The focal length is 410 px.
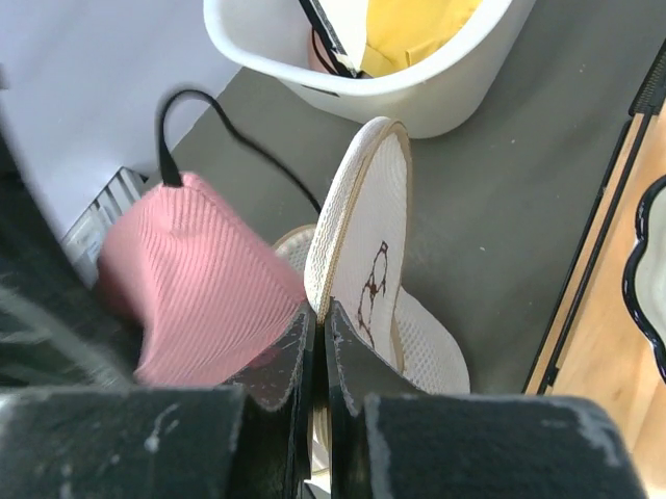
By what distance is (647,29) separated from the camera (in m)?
0.351

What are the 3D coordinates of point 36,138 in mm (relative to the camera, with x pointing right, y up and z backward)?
(-386, 149, -525)

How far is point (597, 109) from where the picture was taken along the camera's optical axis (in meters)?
0.357

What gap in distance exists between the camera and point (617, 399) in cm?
18.2

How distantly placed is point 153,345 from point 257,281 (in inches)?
1.54

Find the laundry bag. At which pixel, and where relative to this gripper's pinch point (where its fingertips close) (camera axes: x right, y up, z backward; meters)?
(359,239), offset (0.014, 0.025, -0.005)

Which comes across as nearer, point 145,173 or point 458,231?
point 458,231

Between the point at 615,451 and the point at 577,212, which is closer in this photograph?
the point at 615,451

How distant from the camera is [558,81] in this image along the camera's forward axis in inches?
14.78

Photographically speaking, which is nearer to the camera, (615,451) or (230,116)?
(615,451)

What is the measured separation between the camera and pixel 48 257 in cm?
12.6

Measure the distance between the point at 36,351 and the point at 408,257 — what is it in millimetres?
331

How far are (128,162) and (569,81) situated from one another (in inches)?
23.55

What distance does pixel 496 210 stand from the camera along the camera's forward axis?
380 mm

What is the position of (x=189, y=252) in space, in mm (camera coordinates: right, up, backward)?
(-49, 0, -140)

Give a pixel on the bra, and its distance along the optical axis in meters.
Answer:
(193, 292), 0.136 meters

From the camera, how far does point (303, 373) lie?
0.086m

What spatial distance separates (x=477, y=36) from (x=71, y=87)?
1.612 ft

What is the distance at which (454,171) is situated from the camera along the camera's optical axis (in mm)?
403
